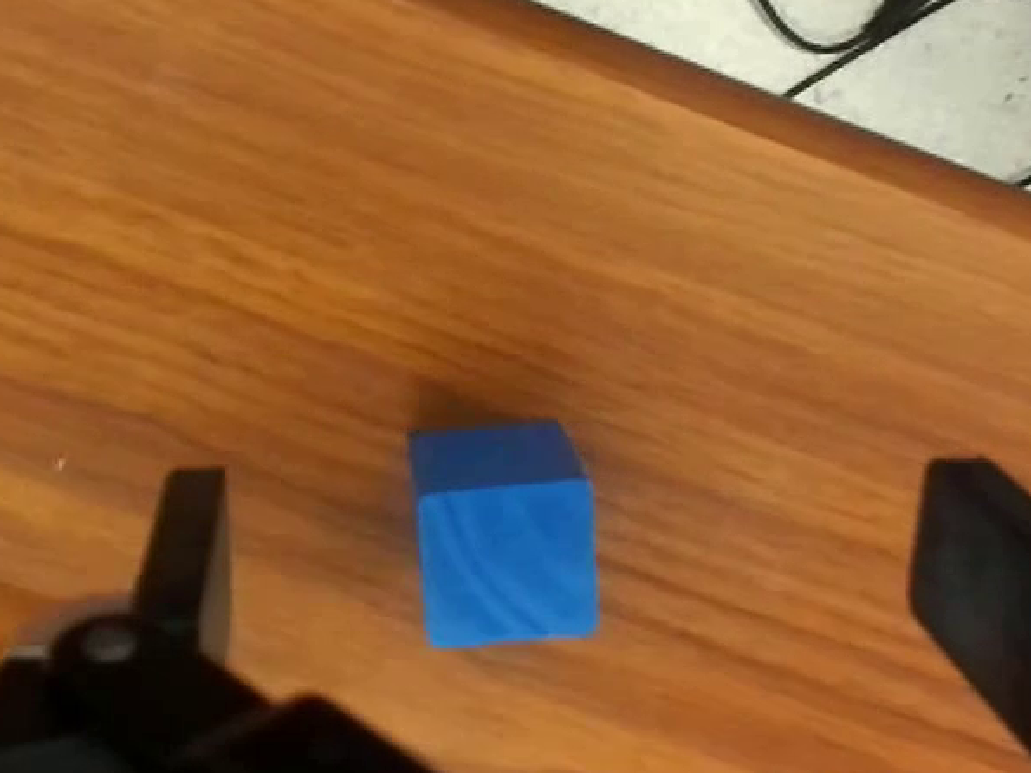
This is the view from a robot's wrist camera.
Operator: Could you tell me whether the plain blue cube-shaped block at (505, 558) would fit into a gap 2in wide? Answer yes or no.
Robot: Yes
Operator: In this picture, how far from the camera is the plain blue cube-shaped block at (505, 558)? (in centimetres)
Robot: Around 21.1cm
